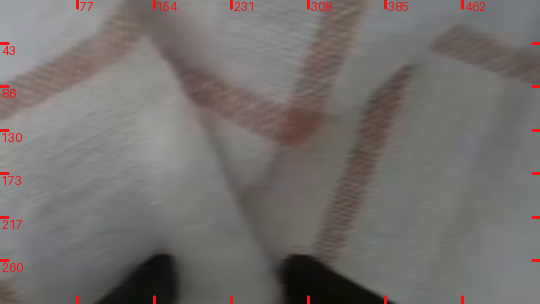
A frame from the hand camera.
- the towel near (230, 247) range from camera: 11 cm.
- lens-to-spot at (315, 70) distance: 11 cm.
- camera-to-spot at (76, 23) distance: 10 cm.
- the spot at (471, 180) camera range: 13 cm.
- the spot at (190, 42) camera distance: 11 cm.
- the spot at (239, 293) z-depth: 11 cm.
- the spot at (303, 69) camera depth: 11 cm.
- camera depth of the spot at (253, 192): 12 cm.
